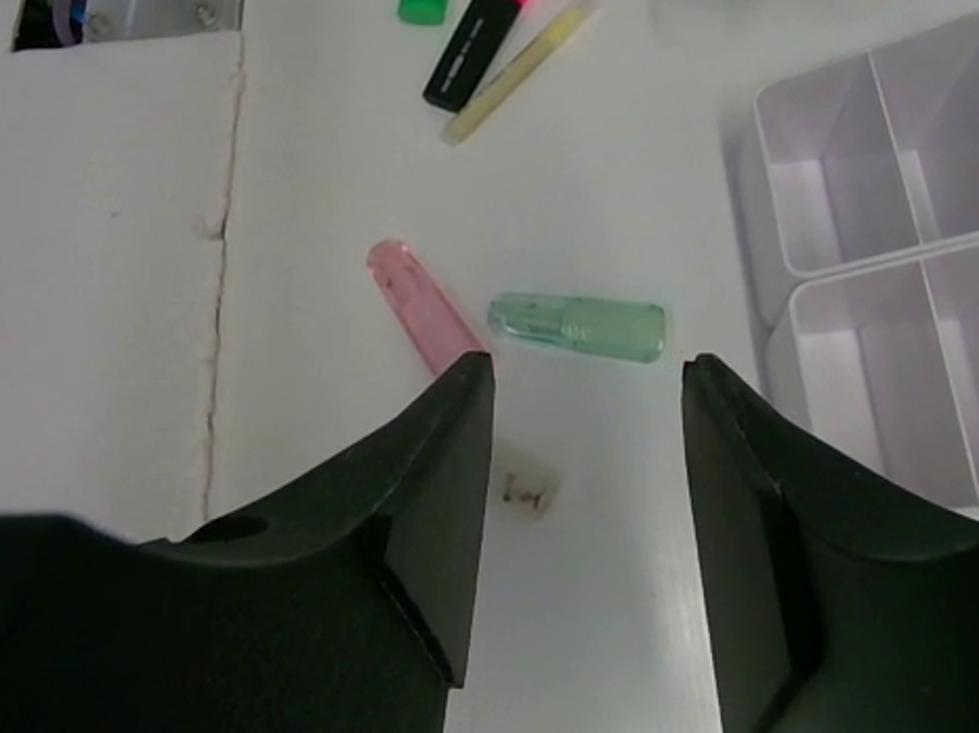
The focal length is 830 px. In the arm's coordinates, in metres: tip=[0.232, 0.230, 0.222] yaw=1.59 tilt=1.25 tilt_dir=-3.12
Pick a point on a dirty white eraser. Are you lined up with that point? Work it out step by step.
Dirty white eraser: pixel (524, 482)
Where the gripper would land if lowered straight down: (606, 514)
Gap right in the picture ≈ -0.037 m
Gap up in the picture ≈ 0.015 m
Picture right, in the arm's axes = (cos(yaw), sin(yaw)) = (cos(1.59), sin(1.59)) = (-0.019, 1.000)
Picture up, in the arm's axes = (-sin(yaw), cos(yaw)) = (-1.000, -0.019)
Move = gap right × picture right + gap up × picture up = -0.037 × (-0.019, 1.000) + 0.015 × (-1.000, -0.019) = (-0.014, -0.037) m
Goal = tip + move = (0.232, 0.230) + (-0.014, -0.037) = (0.218, 0.193) m
Length of the move = √((-0.014)² + (-0.037)²) = 0.040 m
Lined up (within 0.02 m)? 0.040 ≥ 0.02, so no
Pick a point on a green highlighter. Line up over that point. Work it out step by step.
Green highlighter: pixel (608, 328)
Where the gripper would land if lowered straight down: (606, 514)
Gap right in the picture ≈ 0.002 m
Gap up in the picture ≈ 0.084 m
Picture right, in the arm's axes = (cos(yaw), sin(yaw)) = (cos(1.59), sin(1.59)) = (-0.019, 1.000)
Picture up, in the arm's axes = (-sin(yaw), cos(yaw)) = (-1.000, -0.019)
Move = gap right × picture right + gap up × picture up = 0.002 × (-0.019, 1.000) + 0.084 × (-1.000, -0.019) = (-0.084, 0.000) m
Goal = tip + move = (0.232, 0.230) + (-0.084, 0.000) = (0.148, 0.230) m
Length of the move = √((-0.084)² + 0.000²) = 0.084 m
Lined up to begin with (within 0.02 m)? 0.084 ≥ 0.02, so no
